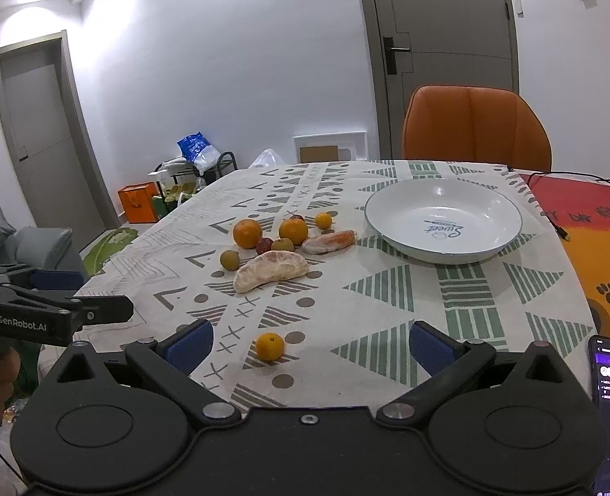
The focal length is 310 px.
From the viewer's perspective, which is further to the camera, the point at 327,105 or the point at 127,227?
the point at 127,227

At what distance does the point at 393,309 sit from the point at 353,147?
1676 mm

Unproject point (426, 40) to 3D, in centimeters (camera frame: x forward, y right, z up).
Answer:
(133.2, 67.7, 116.9)

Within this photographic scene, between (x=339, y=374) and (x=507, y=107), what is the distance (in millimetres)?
914

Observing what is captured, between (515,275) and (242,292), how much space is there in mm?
313

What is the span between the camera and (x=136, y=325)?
31.7 cm

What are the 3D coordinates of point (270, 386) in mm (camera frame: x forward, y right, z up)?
(232, -28, -113)

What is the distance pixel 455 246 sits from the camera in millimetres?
341

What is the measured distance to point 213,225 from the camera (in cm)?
49.4

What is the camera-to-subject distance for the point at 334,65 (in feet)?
5.16

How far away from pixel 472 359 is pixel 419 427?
3.3 cm

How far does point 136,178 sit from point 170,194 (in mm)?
611

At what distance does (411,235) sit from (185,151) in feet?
6.32

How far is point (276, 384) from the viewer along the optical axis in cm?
23.4

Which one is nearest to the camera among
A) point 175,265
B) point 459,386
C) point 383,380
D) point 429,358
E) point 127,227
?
point 459,386

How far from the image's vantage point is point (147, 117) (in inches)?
82.19

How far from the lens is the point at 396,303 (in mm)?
290

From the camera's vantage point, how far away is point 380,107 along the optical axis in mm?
1639

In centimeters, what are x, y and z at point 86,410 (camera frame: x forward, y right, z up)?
(4.6, -4.7, -3.5)

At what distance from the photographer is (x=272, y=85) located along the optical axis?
1.74 metres

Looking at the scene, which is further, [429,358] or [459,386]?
[429,358]

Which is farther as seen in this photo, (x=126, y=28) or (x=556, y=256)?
(x=126, y=28)

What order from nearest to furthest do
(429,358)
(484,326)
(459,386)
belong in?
(459,386)
(429,358)
(484,326)
